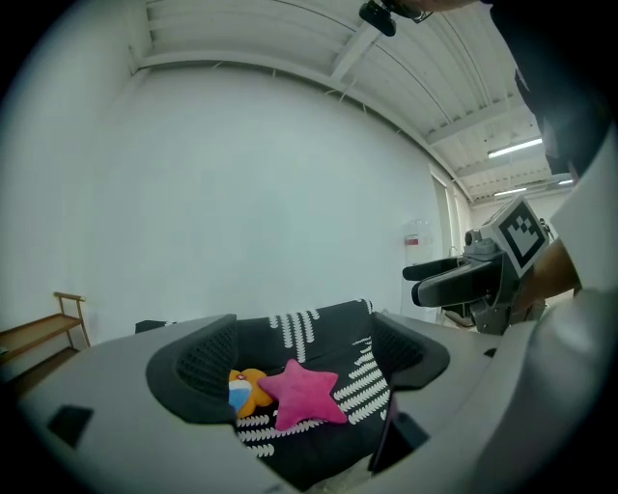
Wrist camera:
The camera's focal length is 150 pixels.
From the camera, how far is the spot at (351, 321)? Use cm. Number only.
95.7
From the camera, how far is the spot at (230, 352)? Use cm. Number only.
6.8
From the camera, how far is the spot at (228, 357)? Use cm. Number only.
6.4
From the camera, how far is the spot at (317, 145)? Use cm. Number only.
109.4
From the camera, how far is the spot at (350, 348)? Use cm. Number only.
84.7
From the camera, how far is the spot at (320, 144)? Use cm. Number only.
110.6
